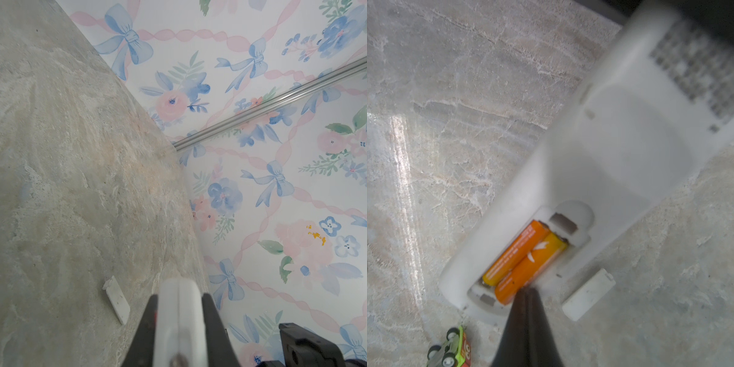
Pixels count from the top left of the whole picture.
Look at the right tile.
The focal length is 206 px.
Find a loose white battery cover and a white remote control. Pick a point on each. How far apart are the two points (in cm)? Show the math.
Loose white battery cover: at (589, 293), depth ≈ 21.6 cm
White remote control: at (615, 152), depth ≈ 6.6 cm
Difference across the image ≈ 12.4 cm
Depth difference = 21.6 - 6.6 = 15.0 cm
Distance = √(difference across the image² + depth difference²) = √(12.4² + 15.0²) = 19.5 cm
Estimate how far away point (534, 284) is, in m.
0.090
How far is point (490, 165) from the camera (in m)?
0.194
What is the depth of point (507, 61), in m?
0.190
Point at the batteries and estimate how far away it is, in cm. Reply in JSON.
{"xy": [525, 254], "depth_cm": 8.5}
